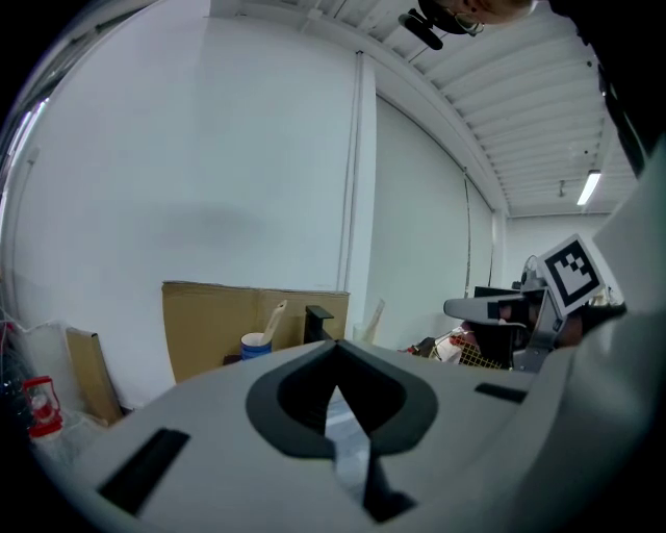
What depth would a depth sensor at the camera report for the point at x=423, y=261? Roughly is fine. About 1.07 meters
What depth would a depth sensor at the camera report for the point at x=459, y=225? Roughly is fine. About 1.42 meters
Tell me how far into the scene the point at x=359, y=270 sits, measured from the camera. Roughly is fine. About 0.60 meters
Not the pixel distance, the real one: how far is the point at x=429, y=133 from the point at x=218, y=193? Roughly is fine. About 1.94 meters
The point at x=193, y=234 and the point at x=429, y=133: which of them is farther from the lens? The point at x=429, y=133
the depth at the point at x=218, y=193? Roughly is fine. About 0.39 meters
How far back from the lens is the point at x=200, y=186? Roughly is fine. About 0.37 meters
